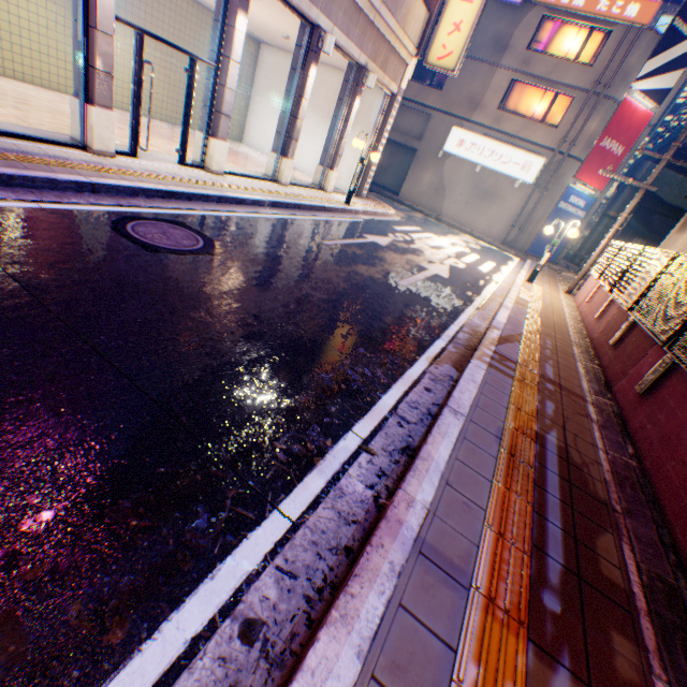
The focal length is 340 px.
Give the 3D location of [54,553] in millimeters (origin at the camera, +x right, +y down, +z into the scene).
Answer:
(-1371, 995, 1628)

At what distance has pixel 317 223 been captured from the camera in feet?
31.4

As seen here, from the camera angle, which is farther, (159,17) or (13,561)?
(159,17)

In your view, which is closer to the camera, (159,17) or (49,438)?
(49,438)

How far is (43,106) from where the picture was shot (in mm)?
8828

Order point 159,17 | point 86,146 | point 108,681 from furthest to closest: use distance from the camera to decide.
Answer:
point 159,17, point 86,146, point 108,681

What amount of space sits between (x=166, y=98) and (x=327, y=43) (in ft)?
27.6

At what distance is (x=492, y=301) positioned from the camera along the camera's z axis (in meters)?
9.11

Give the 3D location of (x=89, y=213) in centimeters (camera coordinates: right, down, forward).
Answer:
(-364, -187, 493)

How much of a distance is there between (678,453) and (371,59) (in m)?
14.0

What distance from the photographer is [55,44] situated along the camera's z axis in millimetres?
10750

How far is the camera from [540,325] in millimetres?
7859

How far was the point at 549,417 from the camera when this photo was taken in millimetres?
4156

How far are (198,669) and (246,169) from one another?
1315 cm

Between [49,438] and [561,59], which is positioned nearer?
[49,438]

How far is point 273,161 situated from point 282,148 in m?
0.57

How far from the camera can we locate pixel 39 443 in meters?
2.02

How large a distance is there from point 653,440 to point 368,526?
3.70 m

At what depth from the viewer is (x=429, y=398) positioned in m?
3.93

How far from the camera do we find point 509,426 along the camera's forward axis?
143 inches

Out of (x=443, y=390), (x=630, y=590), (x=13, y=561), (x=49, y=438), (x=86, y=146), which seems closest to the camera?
(x=13, y=561)

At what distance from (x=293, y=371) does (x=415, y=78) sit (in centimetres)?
2753

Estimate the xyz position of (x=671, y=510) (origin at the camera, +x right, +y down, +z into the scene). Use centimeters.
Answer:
(296, 151, 310)
